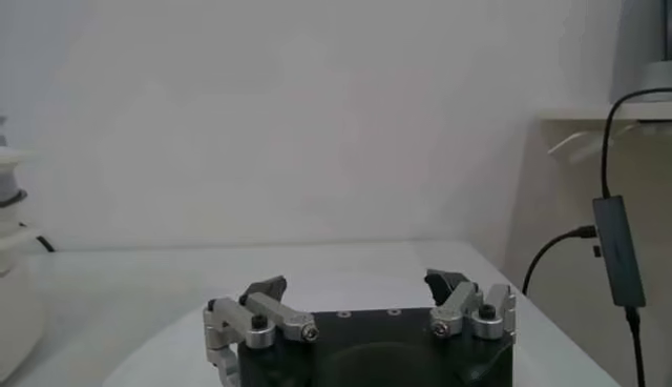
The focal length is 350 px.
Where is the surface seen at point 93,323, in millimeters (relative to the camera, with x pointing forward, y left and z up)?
(383, 274, -138)

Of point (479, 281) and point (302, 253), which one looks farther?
point (302, 253)

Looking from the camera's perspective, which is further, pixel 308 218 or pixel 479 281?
pixel 308 218

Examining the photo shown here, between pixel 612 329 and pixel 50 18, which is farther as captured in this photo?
pixel 612 329

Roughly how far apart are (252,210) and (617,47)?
61.7 cm

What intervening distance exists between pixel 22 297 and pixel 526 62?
67.5cm

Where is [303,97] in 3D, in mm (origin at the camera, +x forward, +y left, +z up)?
(534, 54, 158)

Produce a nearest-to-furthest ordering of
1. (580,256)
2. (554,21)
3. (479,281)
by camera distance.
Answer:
(479,281) → (554,21) → (580,256)

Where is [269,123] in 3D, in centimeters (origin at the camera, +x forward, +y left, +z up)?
(54.5, 10.9, 12.0)

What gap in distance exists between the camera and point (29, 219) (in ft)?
1.93

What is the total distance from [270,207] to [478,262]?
0.34 m

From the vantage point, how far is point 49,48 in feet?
1.69

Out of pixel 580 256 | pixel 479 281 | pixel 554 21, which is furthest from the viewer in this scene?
pixel 580 256

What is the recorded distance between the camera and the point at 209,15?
0.50 m

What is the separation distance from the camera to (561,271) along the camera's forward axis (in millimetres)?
578

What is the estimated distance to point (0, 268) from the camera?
28.9 centimetres

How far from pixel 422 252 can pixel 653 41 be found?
459 mm

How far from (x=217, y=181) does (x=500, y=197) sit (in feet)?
1.54

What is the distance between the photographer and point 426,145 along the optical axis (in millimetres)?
554

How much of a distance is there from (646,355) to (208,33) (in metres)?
0.85

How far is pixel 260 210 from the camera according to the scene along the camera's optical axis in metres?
0.58

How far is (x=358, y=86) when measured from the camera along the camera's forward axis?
529mm

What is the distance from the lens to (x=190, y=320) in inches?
13.05
